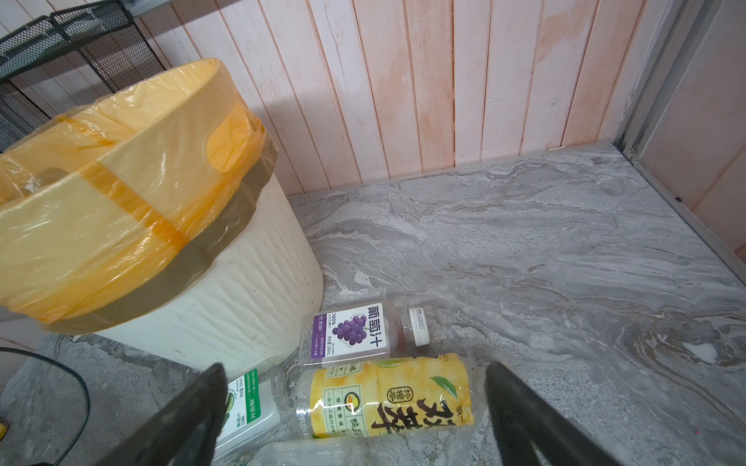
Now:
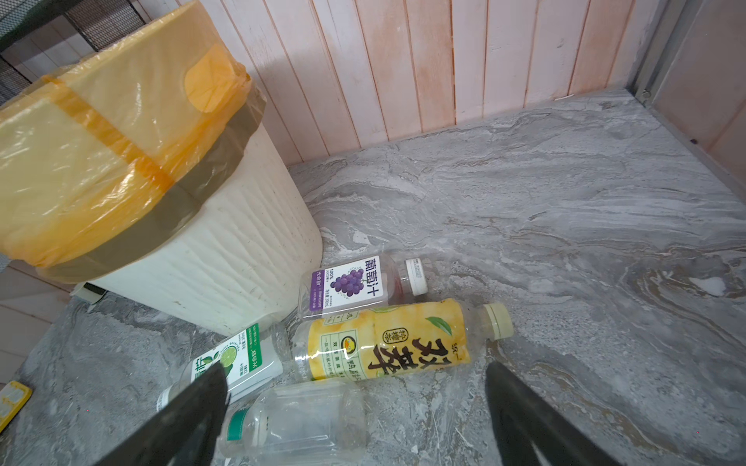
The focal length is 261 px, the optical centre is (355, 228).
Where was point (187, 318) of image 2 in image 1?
[185, 363]
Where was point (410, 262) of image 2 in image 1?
[414, 312]
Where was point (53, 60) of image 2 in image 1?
[62, 86]
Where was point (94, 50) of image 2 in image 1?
[105, 83]
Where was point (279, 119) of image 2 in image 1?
[283, 152]
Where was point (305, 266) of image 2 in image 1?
[307, 308]
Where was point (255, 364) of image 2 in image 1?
[253, 415]
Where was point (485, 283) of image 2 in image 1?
[486, 335]
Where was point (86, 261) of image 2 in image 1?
[92, 317]
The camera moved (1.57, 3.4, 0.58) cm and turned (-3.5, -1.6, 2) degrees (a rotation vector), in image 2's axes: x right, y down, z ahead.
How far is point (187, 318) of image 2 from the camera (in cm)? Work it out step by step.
Same point in image 1: (185, 363)
Lens distortion: small, but non-square pixels can throw off triangulation
Depth ≈ 30.2 cm
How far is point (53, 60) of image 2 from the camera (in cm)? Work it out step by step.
Same point in image 1: (62, 86)
Lens distortion: small, but non-square pixels can throw off triangulation
Depth ≈ 51.9 cm
